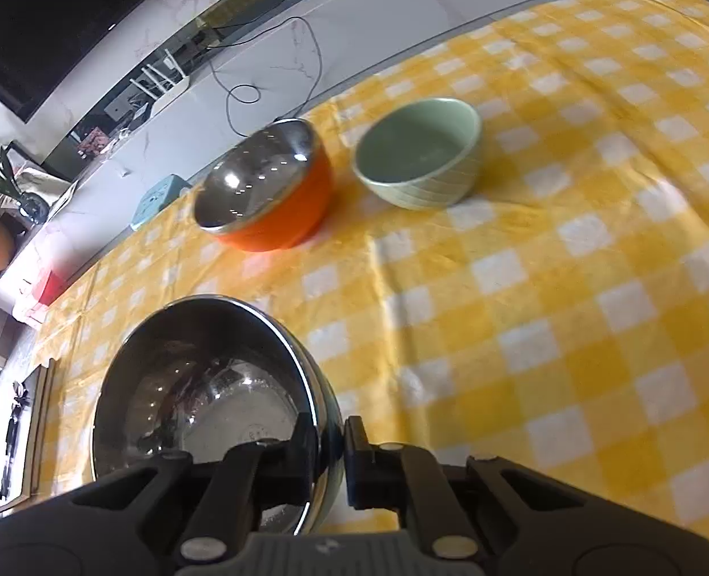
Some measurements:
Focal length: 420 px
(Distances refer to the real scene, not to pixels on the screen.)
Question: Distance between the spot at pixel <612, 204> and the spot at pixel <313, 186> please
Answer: Around 21.1 centimetres.

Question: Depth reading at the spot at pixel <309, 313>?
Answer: It's about 31.2 centimetres away.

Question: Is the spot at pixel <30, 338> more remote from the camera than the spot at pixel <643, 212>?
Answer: Yep

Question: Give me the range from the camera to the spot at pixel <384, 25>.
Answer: 125.1 centimetres, roughly.

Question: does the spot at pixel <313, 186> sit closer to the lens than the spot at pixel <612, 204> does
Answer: Nope

